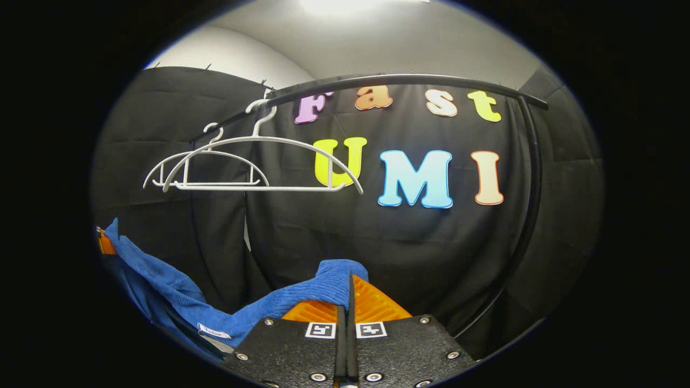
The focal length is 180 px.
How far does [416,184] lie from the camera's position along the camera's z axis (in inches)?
31.11

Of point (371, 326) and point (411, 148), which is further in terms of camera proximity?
point (411, 148)

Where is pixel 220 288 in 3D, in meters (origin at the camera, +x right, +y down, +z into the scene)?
(-0.840, 0.676, 0.764)

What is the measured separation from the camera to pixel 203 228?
76.5 cm

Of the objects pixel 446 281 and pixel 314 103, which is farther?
pixel 314 103

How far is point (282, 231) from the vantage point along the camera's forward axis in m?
1.015

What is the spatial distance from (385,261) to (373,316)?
816 mm

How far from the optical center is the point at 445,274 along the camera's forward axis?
0.722m

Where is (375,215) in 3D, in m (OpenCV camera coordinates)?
(0.141, 0.097, 0.846)

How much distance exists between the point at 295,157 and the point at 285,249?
66.5 cm

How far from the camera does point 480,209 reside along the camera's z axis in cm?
67.6

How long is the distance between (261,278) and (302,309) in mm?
1271

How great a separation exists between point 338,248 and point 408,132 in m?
0.797

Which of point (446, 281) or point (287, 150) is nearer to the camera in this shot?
point (446, 281)

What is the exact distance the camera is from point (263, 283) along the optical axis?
3.382 feet

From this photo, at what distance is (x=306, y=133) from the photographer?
1.023 meters

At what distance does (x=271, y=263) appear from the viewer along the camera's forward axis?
40.86 inches
